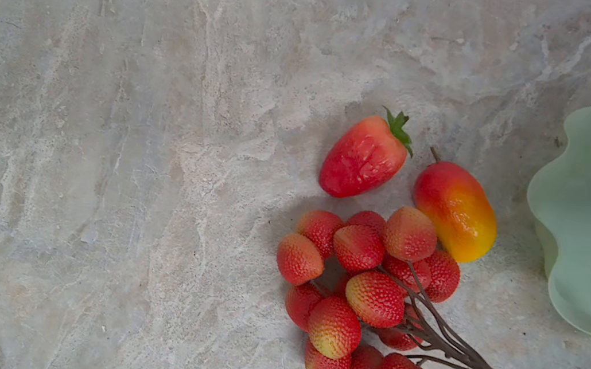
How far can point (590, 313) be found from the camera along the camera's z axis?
397mm

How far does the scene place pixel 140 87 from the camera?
35.0cm

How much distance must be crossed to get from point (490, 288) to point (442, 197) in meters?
0.092

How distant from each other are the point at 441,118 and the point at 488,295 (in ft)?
0.504

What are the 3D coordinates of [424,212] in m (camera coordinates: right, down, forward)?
(0.107, 0.022, 0.371)

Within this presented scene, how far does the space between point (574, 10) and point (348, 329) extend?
1.298 feet

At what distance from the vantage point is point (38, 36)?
1.116ft

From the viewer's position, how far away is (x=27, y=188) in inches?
12.28

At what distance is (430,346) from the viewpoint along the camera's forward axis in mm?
343

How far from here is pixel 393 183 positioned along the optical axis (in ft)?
1.271

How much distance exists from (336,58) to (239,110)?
111mm

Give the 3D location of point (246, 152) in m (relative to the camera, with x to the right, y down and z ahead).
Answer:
(-0.048, -0.028, 0.361)

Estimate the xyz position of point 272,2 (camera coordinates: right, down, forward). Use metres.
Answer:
(-0.026, -0.178, 0.397)

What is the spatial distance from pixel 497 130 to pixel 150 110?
0.333 m

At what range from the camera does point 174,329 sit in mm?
319

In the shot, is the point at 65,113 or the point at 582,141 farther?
the point at 582,141

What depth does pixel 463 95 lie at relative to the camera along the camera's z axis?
42.0cm

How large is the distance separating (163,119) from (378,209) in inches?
8.46

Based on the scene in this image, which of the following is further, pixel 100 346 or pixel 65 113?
pixel 65 113

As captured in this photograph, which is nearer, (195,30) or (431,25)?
(195,30)

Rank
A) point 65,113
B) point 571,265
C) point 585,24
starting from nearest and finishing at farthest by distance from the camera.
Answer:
1. point 65,113
2. point 571,265
3. point 585,24

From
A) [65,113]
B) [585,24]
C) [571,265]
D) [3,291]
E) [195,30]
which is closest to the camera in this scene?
[3,291]

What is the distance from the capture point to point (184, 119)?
354 millimetres
